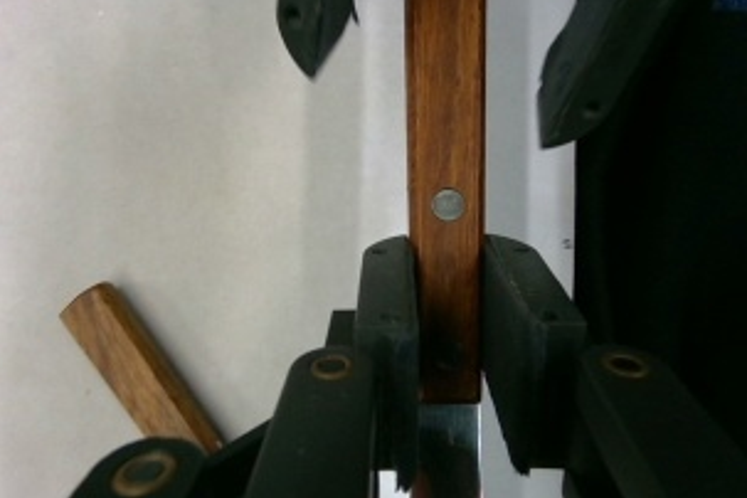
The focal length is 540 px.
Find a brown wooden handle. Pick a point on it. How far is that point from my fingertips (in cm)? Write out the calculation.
Where the fingertips would meet: at (450, 275), depth ≈ 11.2 cm
Brown wooden handle: at (102, 324), depth ≈ 14.9 cm
Ahead = object depth − fingertip depth = 14.9 − 11.2 = 3.7 cm
Right of the fingertips ≈ -9.4 cm
Down from the fingertips ≈ 1.6 cm
Total distance = √(ahead² + right² + down²) = √(3.7² + (-9.4)² + 1.6²) = 10.2 cm
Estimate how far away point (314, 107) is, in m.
0.162
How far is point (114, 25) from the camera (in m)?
0.165
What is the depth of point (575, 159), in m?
0.162
